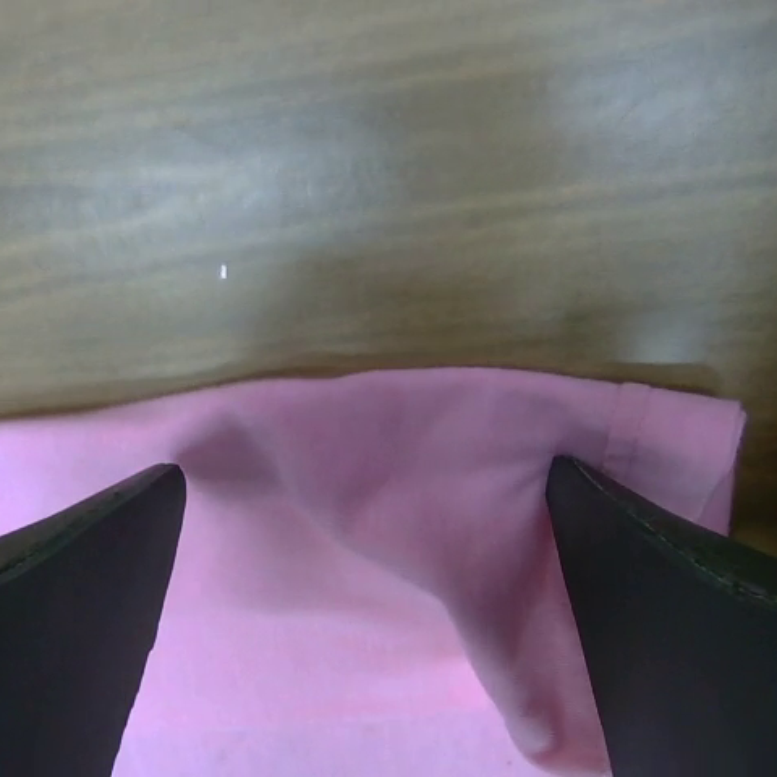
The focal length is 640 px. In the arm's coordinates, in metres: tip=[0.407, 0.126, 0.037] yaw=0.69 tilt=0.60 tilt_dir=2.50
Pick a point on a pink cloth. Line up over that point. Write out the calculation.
Pink cloth: pixel (368, 611)
Where the gripper would land: (366, 470)
Offset right in the picture ~ -0.001 m
Offset up in the picture ~ -0.038 m
Picture right, in the arm's axes = (cos(yaw), sin(yaw)) = (cos(0.69), sin(0.69)) = (0.771, 0.637)
Picture up, in the arm's axes = (-sin(yaw), cos(yaw)) = (-0.637, 0.771)
Move = offset right * picture right + offset up * picture up = -0.001 * (0.771, 0.637) + (-0.038) * (-0.637, 0.771) = (0.023, -0.030) m
Goal = tip + move = (0.407, 0.126) + (0.023, -0.030) = (0.430, 0.096) m
Length of the move = sqrt(0.023**2 + (-0.030)**2) = 0.038 m
Lined up already (within 0.02 m)? 0.038 >= 0.02, so no
